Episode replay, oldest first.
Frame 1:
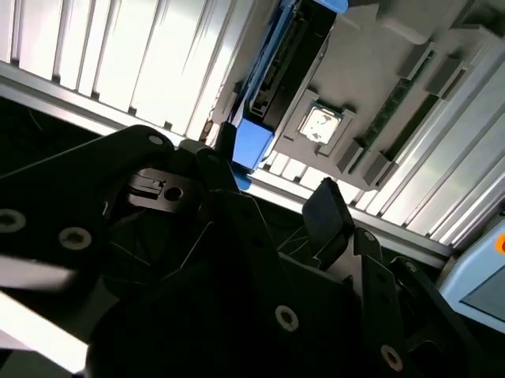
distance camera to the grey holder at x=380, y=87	311 mm
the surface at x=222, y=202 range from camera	90 mm
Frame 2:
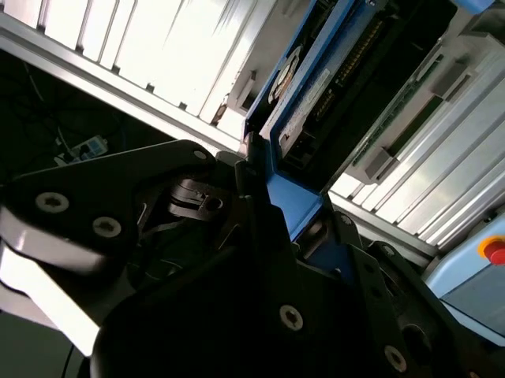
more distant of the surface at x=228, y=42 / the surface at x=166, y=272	the surface at x=166, y=272
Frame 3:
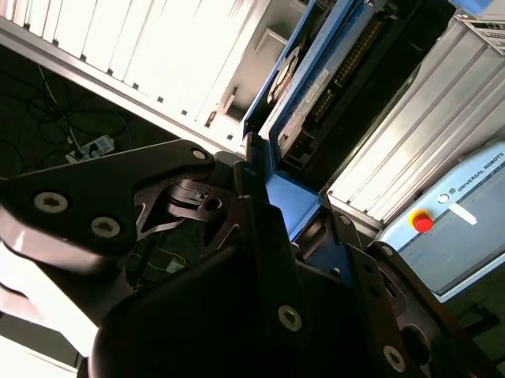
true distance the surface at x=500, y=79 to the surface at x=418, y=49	460 mm
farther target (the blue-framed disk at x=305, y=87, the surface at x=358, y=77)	the blue-framed disk at x=305, y=87
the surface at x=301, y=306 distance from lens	72 mm
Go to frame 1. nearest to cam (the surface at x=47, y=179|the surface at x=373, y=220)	the surface at x=47, y=179
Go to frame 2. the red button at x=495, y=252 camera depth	380 mm
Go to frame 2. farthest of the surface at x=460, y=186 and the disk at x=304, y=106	the surface at x=460, y=186
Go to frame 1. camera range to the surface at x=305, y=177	370 mm
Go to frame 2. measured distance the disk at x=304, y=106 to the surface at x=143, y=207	83 mm
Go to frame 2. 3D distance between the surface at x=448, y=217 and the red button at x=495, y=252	64 mm
